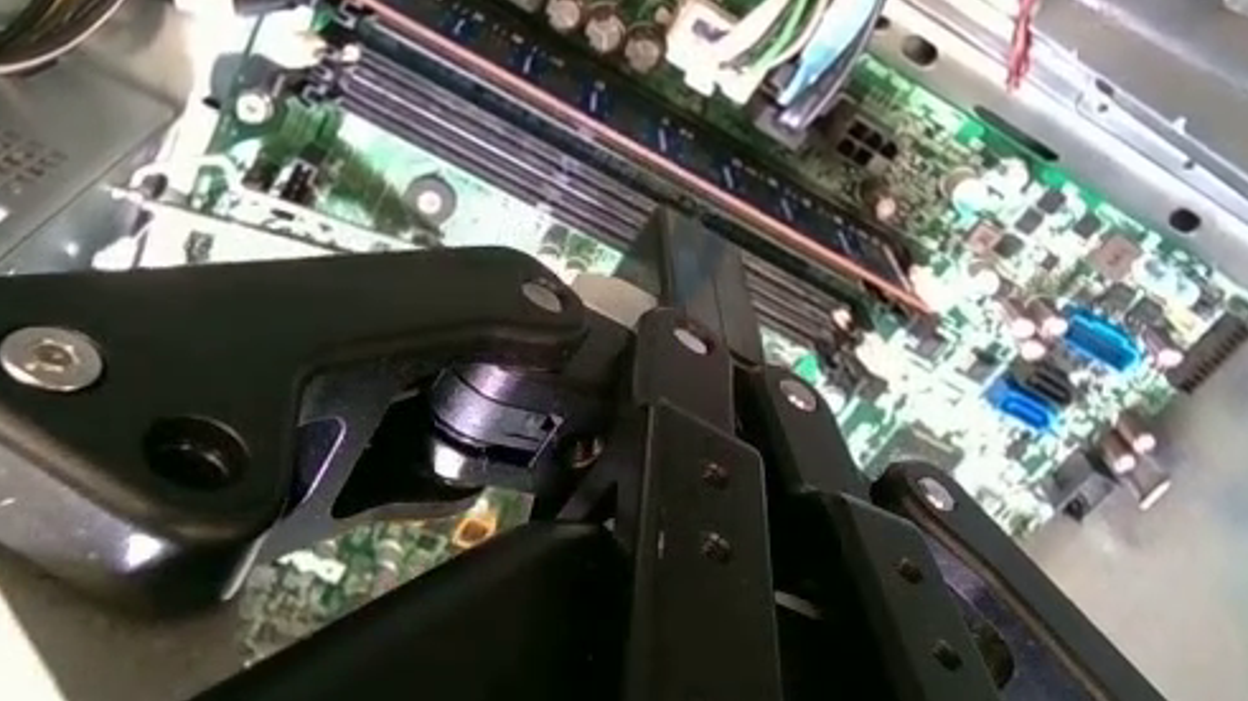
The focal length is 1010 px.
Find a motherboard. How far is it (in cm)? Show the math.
Position in the image: (990, 351)
Edges: (312, 13), (1202, 380)
Size in the image = √((1202 − 312)² + (380 − 13)²) = 963 px
Real size ≈ 23.4 cm
Depth = focal length × real size ÷ size in the image = 1010 × 23.4 ÷ 963 = 24.5 cm
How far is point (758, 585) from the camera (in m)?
0.080
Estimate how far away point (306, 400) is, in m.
0.084
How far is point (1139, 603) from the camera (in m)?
0.253
